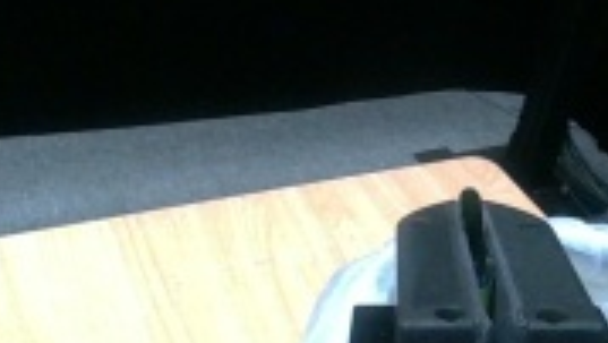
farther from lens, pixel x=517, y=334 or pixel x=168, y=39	pixel x=168, y=39
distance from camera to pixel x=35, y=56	1.44 meters
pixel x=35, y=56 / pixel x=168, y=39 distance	0.24 meters
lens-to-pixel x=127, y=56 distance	1.49 meters
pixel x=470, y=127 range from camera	1.79 meters
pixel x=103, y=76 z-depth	1.51 meters
